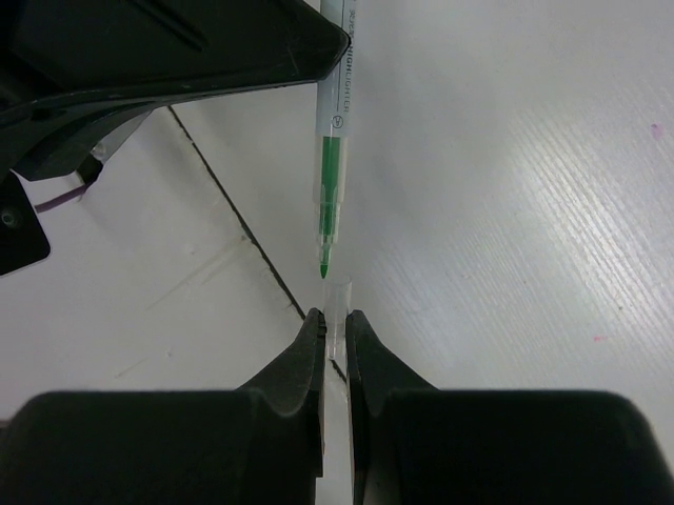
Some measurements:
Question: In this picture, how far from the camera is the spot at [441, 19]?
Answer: Somewhere near 24.8 centimetres.

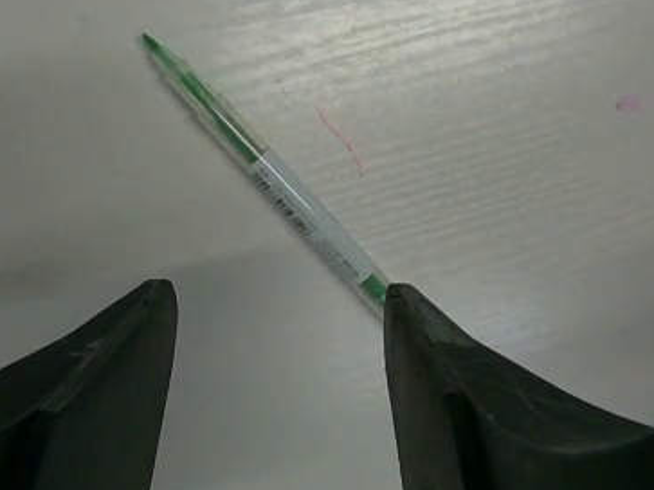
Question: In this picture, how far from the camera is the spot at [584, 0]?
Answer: Somewhere near 21.4 centimetres.

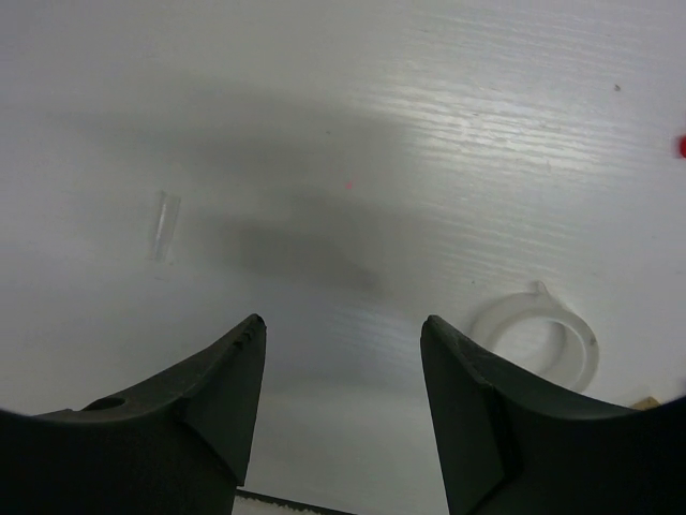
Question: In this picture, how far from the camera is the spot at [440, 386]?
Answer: Somewhere near 11.9 centimetres.

